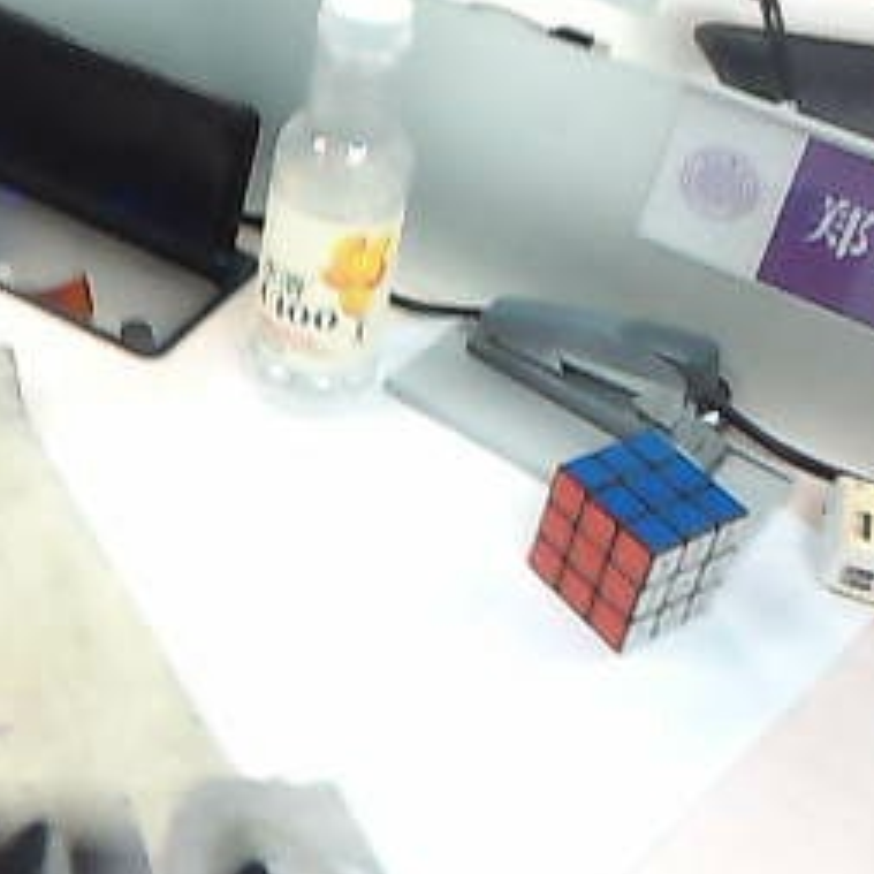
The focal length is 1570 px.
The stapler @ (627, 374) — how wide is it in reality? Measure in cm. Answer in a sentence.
The real width of the stapler @ (627, 374) is roughly 5.1cm.
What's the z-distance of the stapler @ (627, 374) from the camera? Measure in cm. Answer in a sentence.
The range from the camera to the stapler @ (627, 374) is 76.7cm.
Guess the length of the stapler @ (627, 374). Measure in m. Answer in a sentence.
Along its longest axis, the stapler @ (627, 374) measures 0.127m.
